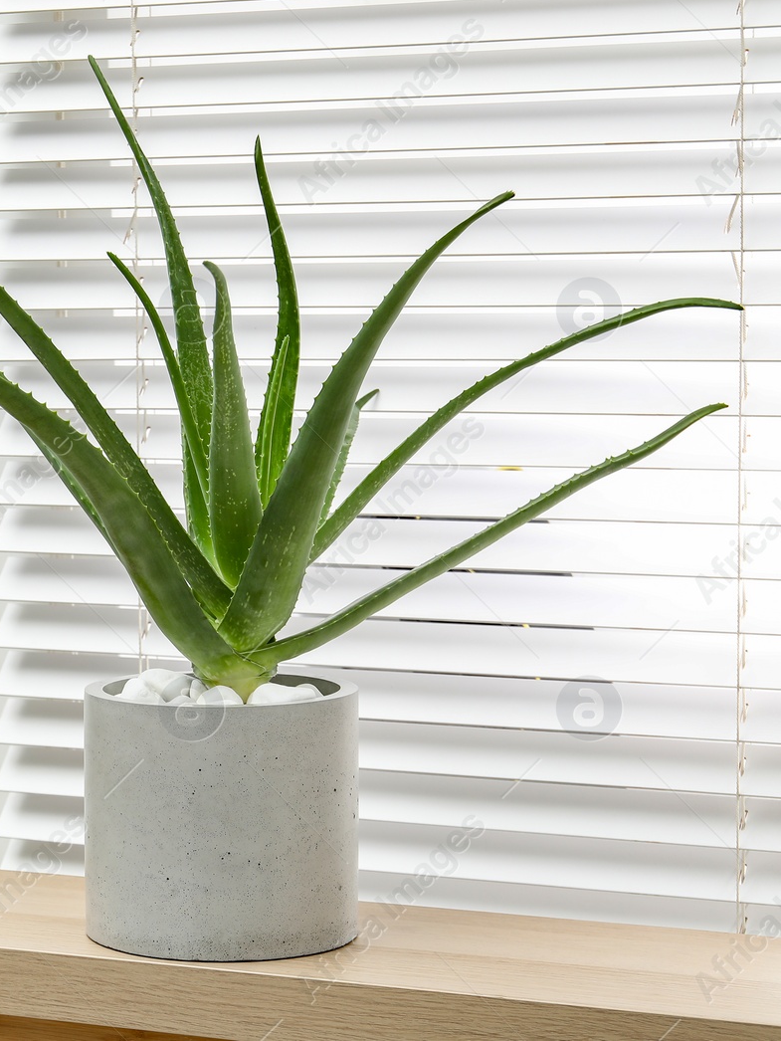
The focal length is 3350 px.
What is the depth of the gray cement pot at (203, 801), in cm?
204.6
